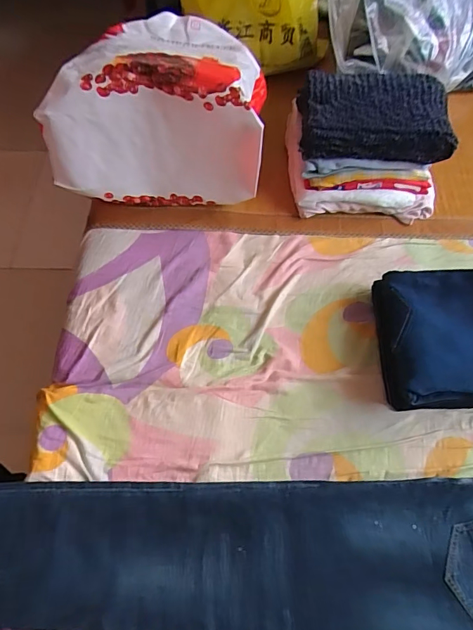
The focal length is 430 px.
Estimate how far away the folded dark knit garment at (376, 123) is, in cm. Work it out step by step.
Opposite edges: (299, 113), (449, 119)
True span ≈ 30.3 cm
Span in the image = √((449 - 299)² + (119 - 113)²) = 150 px
Depth = focal length × true span / span in the image = 430 × 30.3 / 150 = 86.9 cm
